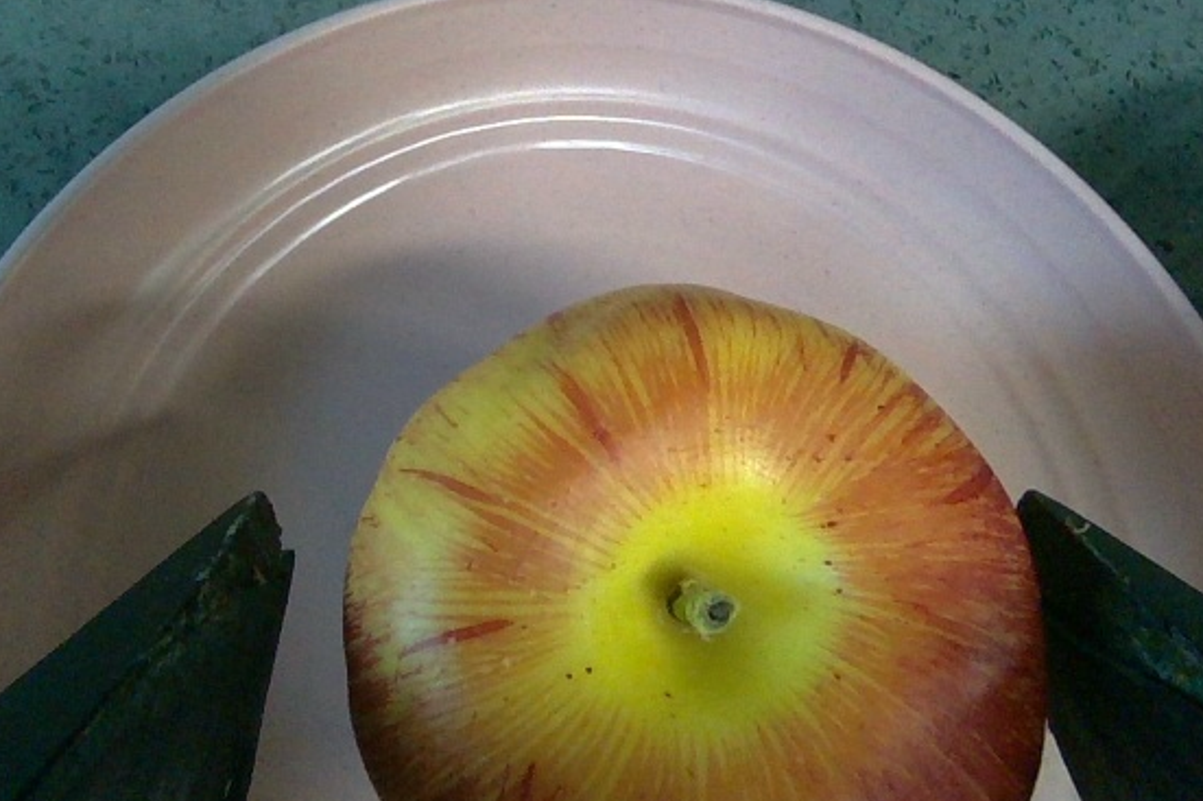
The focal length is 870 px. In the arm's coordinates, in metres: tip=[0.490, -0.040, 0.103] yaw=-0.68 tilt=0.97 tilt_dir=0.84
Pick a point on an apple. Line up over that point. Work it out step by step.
Apple: at (691, 572)
Where the gripper would land: (628, 505)
Offset right in the image ≈ 0.002 m
Offset up in the image ≈ -0.012 m
Image right, in the arm's axes = (cos(yaw), sin(yaw)) = (cos(-0.68), sin(-0.68)) = (0.778, -0.629)
Image up, in the arm's axes = (-sin(yaw), cos(yaw)) = (0.629, 0.778)
Move = offset right · image right + offset up · image up = 0.002 · (0.778, -0.629) + (-0.012) · (0.629, 0.778) = (-0.006, -0.011) m
New position = tip + move = (0.490, -0.040) + (-0.006, -0.011) = (0.484, -0.051) m
Distance to move = √((-0.006)² + (-0.011)²) = 0.013 m
Lined up already (within 0.02 m)? 0.013 < 0.02, so yes
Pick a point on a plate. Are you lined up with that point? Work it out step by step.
Plate: at (437, 166)
Where the gripper would land: (628, 505)
Offset right in the image ≈ -0.027 m
Offset up in the image ≈ 0.064 m
Image right, in the arm's axes = (cos(yaw), sin(yaw)) = (cos(-0.68), sin(-0.68)) = (0.778, -0.629)
Image up, in the arm's axes = (-sin(yaw), cos(yaw)) = (0.629, 0.778)
Move = offset right · image right + offset up · image up = -0.027 · (0.778, -0.629) + 0.064 · (0.629, 0.778) = (0.019, 0.067) m
New position = tip + move = (0.490, -0.040) + (0.019, 0.067) = (0.509, 0.027) m
Distance to move = √(0.019² + 0.067²) = 0.070 m
Lined up (within 0.02 m)? 0.070 ≥ 0.02, so no
